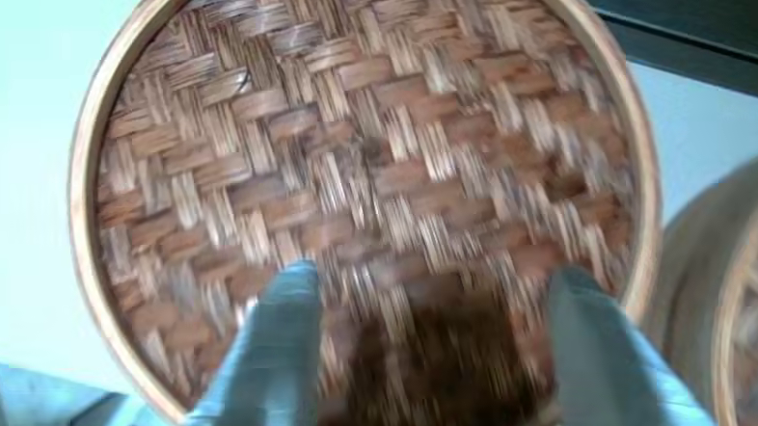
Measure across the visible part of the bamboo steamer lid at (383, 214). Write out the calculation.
Physical span ≈ 27.3 cm
Edge pixels: (71, 214), (656, 214)
Span in pixels = 656 − 71 = 585 px
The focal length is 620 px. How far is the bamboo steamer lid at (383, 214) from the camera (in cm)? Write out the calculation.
Distance = focal length × physical span / span in pixels = 620 × 27.3 / 585 = 28.9 cm
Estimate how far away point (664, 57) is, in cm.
37.7
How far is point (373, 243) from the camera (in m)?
0.298
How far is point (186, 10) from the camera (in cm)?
29.8
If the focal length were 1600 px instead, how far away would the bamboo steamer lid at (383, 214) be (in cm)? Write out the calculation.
Distance = focal length × physical span / span in pixels = 1600 × 27.3 / 585 = 74.7 cm
